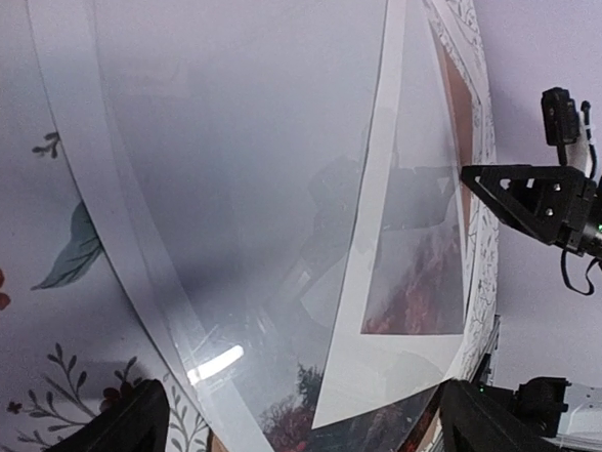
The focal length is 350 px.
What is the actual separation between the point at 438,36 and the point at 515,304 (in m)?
0.512

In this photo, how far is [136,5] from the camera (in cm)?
8.4

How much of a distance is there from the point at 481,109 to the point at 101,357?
48.5cm

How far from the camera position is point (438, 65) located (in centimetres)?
27.7

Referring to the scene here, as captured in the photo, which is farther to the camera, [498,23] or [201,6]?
[498,23]

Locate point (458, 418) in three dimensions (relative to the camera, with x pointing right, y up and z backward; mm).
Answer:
(44, -54, -81)

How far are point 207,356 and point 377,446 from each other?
0.573 ft

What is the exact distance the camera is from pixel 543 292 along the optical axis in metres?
0.523

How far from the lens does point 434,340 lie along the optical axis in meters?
0.281

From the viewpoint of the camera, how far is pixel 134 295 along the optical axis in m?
0.091

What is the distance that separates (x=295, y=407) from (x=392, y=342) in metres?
0.095

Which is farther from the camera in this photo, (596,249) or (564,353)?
(564,353)

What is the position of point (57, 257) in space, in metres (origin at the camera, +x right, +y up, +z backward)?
(-0.062, -0.008, -0.074)

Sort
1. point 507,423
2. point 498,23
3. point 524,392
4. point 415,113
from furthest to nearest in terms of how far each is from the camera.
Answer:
point 498,23 → point 524,392 → point 415,113 → point 507,423

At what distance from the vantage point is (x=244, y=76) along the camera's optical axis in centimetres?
11.7

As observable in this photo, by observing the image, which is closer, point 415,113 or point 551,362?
point 415,113

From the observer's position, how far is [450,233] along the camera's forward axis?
0.297 m

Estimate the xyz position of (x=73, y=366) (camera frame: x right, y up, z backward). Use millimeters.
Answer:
(-62, -38, -76)

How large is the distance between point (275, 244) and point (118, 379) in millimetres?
74

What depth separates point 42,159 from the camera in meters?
0.070

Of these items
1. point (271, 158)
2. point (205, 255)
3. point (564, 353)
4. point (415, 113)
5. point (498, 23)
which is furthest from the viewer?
point (564, 353)

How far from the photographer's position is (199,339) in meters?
0.107

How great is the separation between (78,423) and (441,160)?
0.291 meters
